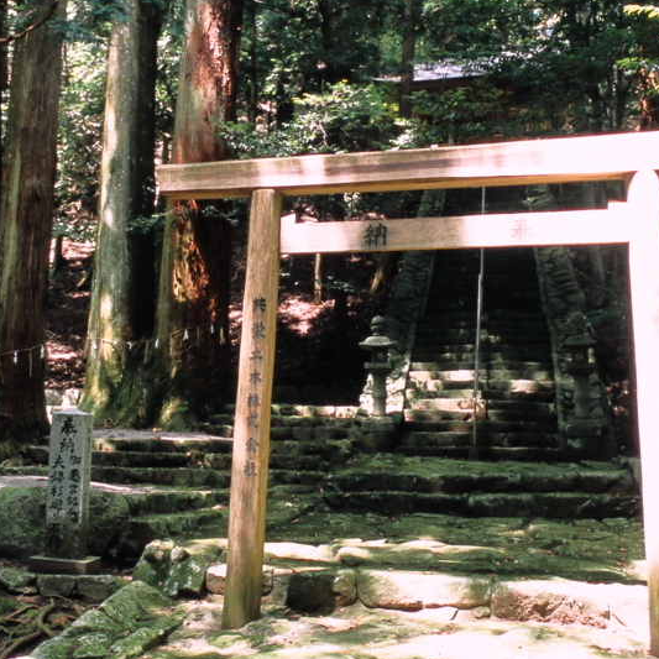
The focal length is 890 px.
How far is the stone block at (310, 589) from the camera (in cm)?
537.1
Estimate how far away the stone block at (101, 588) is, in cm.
589.5
